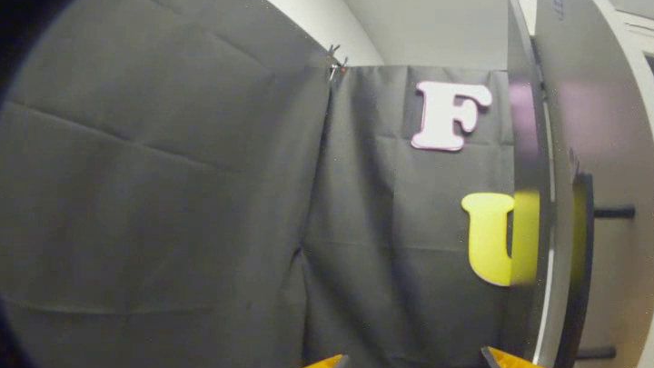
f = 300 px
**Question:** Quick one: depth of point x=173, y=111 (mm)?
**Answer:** approximately 657 mm

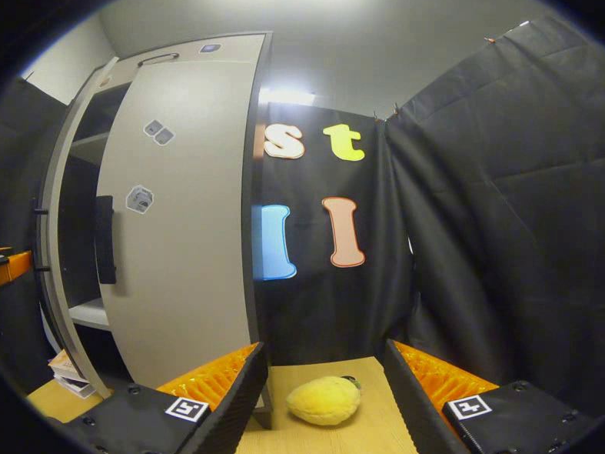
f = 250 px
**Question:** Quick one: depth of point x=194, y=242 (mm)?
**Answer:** approximately 379 mm

